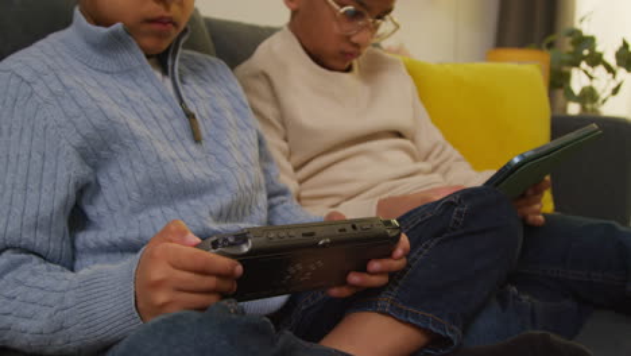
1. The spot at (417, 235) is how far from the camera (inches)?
37.2 in
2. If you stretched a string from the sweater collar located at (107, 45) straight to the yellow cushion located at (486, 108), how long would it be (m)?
0.778 m
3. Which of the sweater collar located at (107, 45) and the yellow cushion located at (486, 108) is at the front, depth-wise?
the sweater collar
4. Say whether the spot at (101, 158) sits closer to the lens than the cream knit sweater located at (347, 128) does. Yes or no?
yes
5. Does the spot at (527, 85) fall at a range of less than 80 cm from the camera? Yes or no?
no
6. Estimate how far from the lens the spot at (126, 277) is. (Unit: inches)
31.7 in
